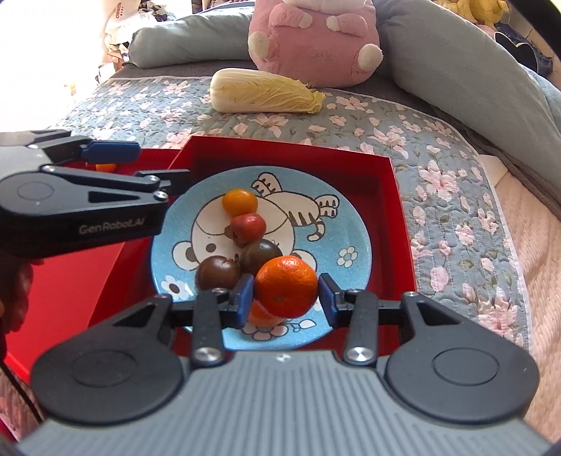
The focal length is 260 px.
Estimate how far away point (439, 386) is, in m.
0.04
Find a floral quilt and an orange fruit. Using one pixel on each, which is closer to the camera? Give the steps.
Floral quilt: pixel (462, 249), depth ~ 26.0 cm
Orange fruit: pixel (285, 288), depth ~ 13.4 cm
Comparison: 13.4 < 26.0
Answer: orange fruit
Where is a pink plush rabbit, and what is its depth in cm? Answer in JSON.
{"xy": [320, 43], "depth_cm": 44.8}
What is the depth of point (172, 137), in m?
0.39
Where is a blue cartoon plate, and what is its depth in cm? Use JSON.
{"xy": [312, 222], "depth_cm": 28.0}
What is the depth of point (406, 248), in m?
0.20
